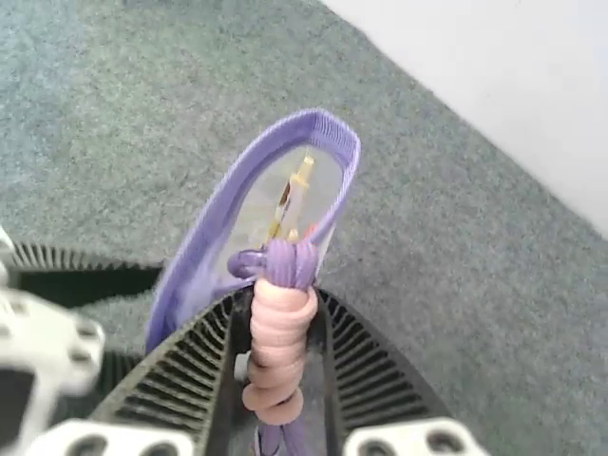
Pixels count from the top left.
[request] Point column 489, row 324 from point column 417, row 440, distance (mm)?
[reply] Approximately 328 mm.
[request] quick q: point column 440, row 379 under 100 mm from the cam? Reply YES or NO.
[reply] NO
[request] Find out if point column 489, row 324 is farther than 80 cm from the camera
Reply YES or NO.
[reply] NO
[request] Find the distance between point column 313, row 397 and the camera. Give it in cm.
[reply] The camera is 32.8 cm from point column 313, row 397.
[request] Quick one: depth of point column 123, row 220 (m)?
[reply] Approximately 0.372 m.
